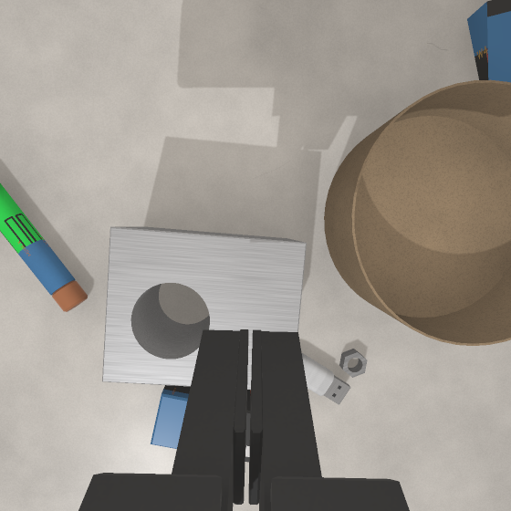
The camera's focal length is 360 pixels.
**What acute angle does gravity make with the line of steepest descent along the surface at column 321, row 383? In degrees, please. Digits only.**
90

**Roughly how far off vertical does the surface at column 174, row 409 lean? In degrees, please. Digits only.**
90

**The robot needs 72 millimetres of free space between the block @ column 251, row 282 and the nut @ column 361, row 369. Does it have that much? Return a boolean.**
false

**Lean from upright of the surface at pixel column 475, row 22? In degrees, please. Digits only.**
0

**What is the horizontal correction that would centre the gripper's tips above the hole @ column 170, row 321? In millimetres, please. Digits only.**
30

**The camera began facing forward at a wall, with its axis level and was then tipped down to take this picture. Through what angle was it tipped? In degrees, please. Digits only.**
84

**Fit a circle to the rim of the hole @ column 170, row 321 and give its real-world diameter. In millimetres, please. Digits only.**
32

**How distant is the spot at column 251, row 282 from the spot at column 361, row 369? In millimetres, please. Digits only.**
97

